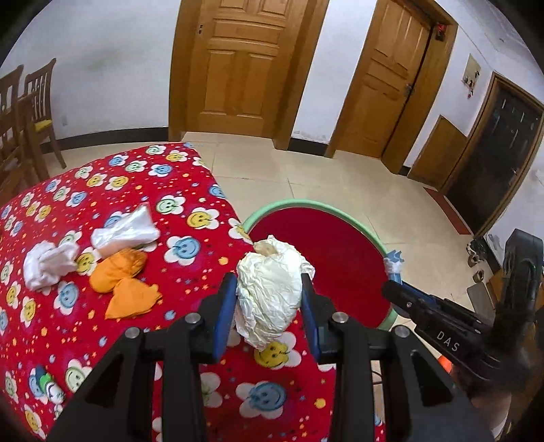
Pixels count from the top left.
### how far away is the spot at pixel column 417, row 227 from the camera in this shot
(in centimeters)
135.9 cm

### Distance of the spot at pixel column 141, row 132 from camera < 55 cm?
no

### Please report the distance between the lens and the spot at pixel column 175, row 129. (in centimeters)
142.0 cm

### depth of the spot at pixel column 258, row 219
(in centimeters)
29.7 cm

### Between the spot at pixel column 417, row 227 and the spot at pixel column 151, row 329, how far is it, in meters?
1.760 m

